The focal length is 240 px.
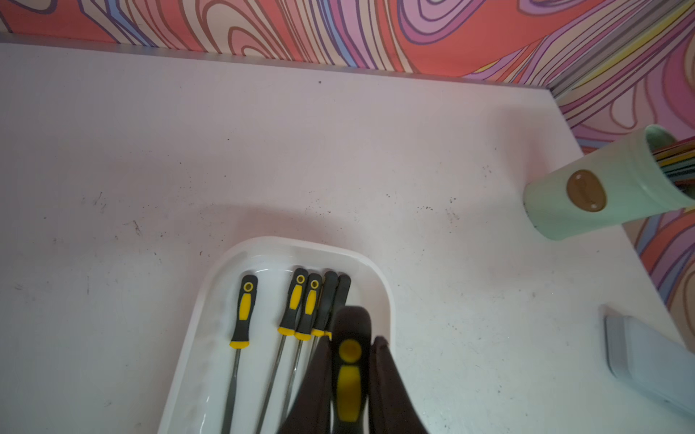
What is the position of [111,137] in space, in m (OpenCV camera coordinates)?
(-0.257, -0.077, 0.262)

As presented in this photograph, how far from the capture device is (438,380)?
0.282 meters

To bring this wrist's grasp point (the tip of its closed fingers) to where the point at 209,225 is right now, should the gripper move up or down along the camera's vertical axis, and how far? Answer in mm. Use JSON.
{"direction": "up", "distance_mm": 39}

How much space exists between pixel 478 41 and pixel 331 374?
22.41 inches

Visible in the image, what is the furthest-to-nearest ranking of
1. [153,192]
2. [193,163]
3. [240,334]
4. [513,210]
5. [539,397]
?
1. [513,210]
2. [539,397]
3. [193,163]
4. [153,192]
5. [240,334]

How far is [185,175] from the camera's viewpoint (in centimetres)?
27.2

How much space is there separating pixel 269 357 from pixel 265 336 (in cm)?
1.9

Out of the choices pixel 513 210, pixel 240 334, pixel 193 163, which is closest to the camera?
pixel 240 334

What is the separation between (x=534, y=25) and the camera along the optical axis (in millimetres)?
448

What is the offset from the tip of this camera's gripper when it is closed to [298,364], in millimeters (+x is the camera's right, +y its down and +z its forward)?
(-50, 92, 149)

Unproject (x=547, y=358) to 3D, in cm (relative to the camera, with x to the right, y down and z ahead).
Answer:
(27.5, 18.8, 33.6)

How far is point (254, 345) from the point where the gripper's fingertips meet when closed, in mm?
184

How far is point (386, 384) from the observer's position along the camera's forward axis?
6.8cm

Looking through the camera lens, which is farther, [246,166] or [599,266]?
[599,266]

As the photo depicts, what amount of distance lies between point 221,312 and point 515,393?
36.2 centimetres

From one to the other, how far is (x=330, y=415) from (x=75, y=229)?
0.295 m

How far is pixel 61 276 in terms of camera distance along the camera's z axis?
0.697 feet

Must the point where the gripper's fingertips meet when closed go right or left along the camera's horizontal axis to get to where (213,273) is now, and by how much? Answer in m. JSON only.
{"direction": "left", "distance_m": 0.106}

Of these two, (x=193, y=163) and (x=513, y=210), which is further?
(x=513, y=210)

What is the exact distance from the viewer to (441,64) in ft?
1.574

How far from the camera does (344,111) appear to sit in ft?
1.226

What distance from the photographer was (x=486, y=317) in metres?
0.329

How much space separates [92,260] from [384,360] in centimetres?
28.6

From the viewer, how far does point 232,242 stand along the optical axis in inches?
10.35

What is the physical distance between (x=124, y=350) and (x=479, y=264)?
41.1 centimetres

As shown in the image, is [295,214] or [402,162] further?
[402,162]

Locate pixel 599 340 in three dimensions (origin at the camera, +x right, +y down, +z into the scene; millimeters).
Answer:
(386, 184, 373)
